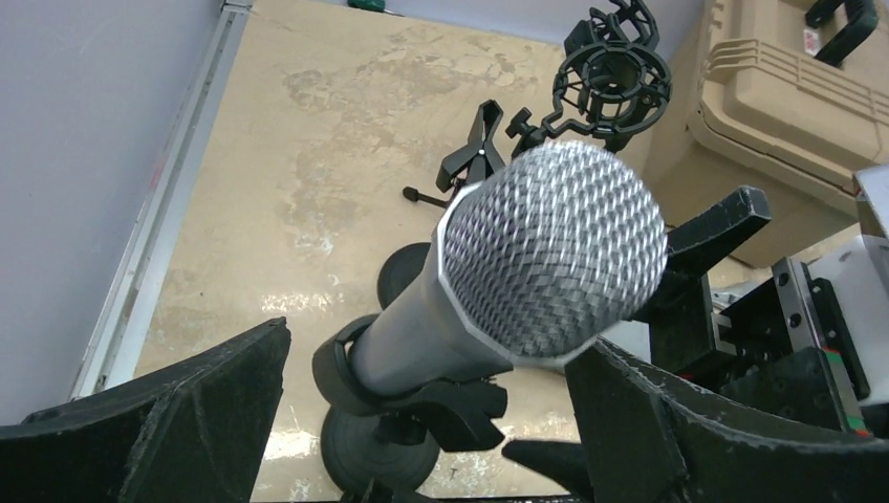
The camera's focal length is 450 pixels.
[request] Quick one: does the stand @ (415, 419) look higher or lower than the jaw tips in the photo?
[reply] lower
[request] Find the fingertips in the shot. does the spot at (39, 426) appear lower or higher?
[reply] lower
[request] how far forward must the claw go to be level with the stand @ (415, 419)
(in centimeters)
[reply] 1.6 cm
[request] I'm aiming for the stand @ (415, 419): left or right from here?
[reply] left
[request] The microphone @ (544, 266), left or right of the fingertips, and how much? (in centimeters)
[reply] 2.5 cm right
